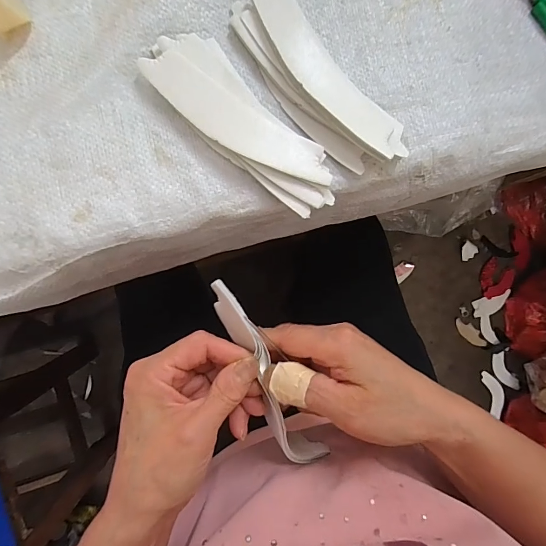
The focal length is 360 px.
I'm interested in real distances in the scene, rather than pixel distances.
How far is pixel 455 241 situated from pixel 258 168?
2.958 feet

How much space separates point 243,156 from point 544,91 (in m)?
0.250

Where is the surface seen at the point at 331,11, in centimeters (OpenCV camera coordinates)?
(4.6, -20.6, 27.8)

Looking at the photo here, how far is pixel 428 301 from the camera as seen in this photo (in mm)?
1009

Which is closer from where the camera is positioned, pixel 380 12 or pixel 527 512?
pixel 527 512

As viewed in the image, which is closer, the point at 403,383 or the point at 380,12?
the point at 403,383

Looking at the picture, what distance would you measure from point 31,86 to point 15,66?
0.061ft

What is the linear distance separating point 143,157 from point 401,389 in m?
0.232

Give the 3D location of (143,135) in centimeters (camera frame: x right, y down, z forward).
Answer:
(-9.5, -10.2, 26.4)

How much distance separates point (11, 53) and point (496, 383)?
120.9 centimetres

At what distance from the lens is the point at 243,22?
26.3cm

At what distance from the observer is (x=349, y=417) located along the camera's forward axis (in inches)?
7.81

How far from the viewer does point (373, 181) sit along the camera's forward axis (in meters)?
0.279

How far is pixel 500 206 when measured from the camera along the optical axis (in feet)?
3.332

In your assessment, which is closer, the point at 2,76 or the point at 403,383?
the point at 403,383

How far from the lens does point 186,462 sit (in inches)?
7.46

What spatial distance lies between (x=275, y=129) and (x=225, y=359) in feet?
0.535

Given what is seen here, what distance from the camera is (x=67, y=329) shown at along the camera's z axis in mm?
927

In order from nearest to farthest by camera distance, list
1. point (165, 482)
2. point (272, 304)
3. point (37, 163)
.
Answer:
1. point (165, 482)
2. point (37, 163)
3. point (272, 304)

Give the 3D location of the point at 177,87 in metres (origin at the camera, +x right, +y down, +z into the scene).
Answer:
(-0.067, -0.130, 0.250)

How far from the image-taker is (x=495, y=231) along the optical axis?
1.030 metres

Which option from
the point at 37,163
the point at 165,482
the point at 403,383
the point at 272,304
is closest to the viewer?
the point at 165,482

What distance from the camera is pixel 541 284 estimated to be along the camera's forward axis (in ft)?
3.220
